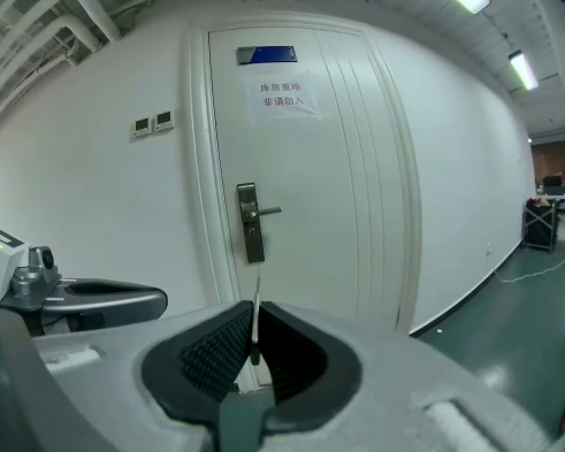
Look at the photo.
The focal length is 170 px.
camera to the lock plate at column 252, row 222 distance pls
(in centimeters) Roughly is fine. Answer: approximately 69 cm
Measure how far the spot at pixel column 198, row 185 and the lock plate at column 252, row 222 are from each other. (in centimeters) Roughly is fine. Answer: approximately 26 cm
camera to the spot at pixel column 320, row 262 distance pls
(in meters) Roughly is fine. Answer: approximately 0.78 m
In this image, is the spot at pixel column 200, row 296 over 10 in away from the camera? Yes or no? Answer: yes
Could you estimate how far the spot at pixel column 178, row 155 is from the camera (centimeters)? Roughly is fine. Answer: approximately 61 cm
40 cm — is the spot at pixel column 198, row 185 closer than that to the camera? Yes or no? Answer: no
